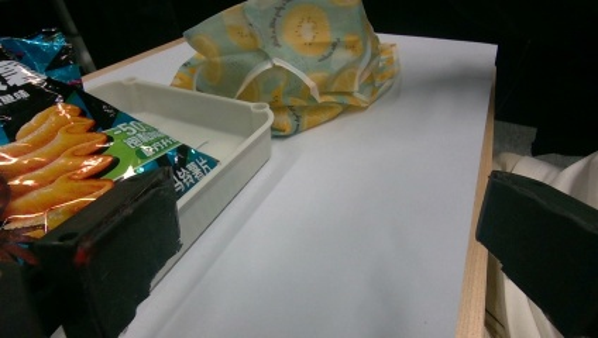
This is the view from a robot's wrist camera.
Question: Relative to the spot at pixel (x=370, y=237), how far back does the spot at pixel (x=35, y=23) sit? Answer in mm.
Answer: 1226 millimeters.

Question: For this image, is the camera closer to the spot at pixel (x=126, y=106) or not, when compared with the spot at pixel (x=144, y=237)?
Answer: No.

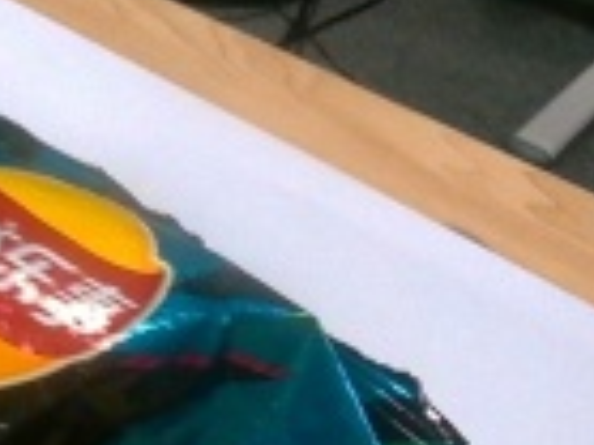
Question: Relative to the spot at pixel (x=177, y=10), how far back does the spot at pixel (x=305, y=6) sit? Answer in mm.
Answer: 1205 millimeters.

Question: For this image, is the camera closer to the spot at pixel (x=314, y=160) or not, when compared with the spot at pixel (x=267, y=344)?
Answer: No.

